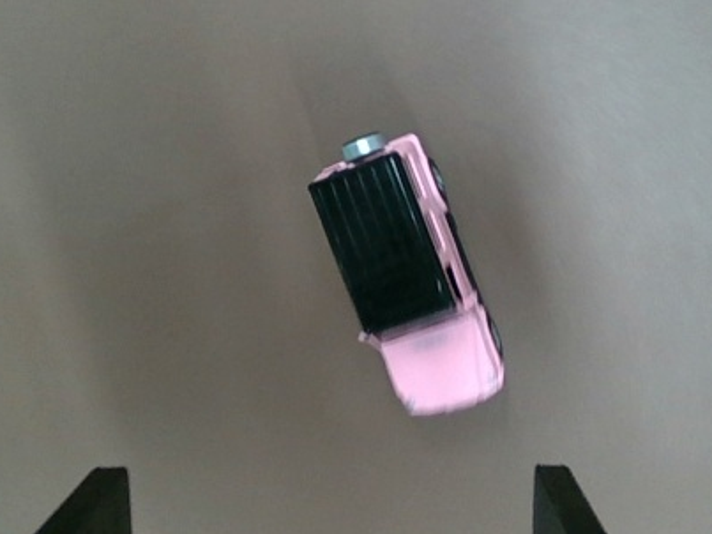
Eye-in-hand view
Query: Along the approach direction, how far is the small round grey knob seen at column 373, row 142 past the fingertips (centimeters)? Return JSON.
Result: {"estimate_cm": 13.4}
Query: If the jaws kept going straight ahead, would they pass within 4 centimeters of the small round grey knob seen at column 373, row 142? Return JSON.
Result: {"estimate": false}
